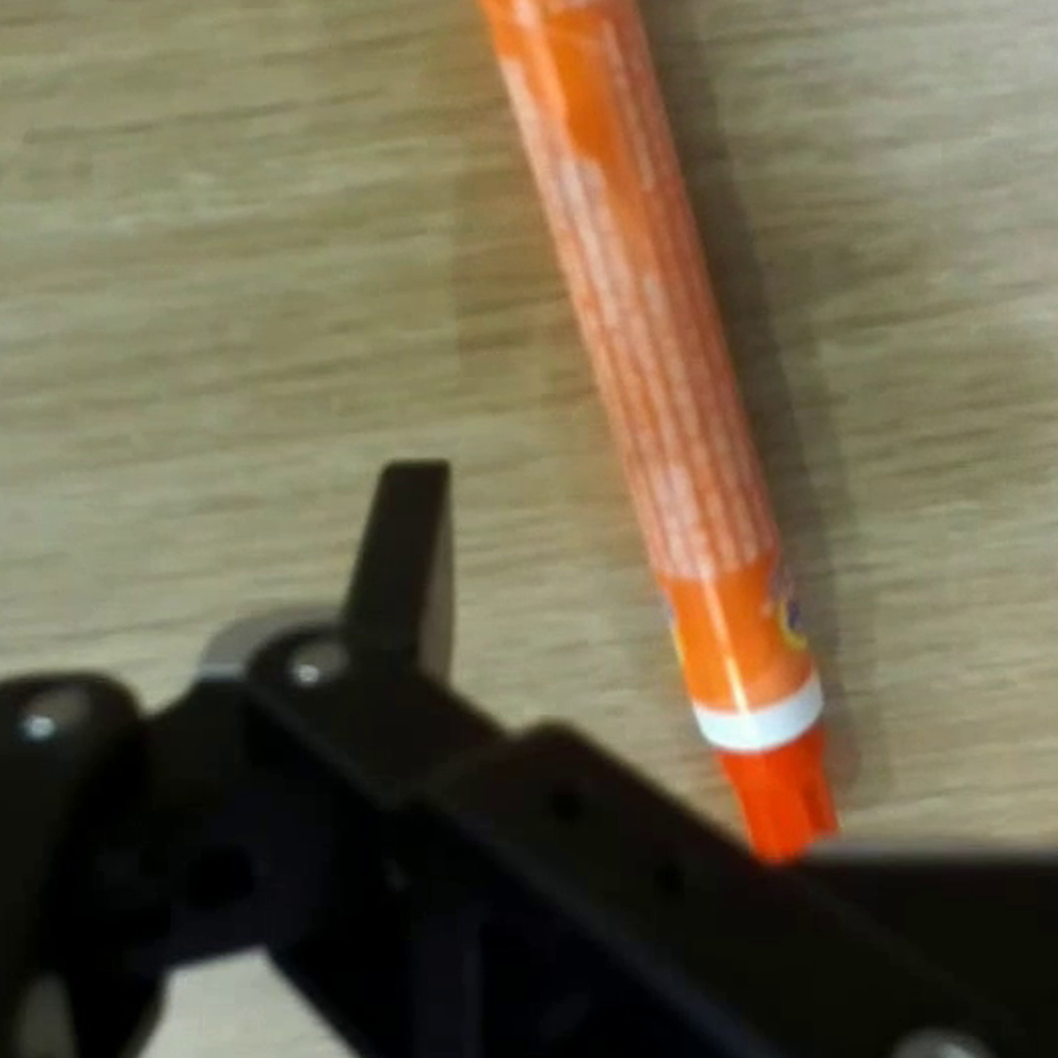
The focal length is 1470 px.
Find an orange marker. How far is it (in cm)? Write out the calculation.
Position in the image: (637, 286)
Endpoints: (596, 385), (728, 348)
Span in the image = sqrt((728 - 596)**2 + (385 - 348)**2) = 137 px
True span ~ 1.5 cm
Distance = focal length * true span / span in the image = 1470 * 1.5 / 137 = 16.1 cm
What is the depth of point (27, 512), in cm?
17.8
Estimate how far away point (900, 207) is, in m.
0.176
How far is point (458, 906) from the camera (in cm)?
9.2
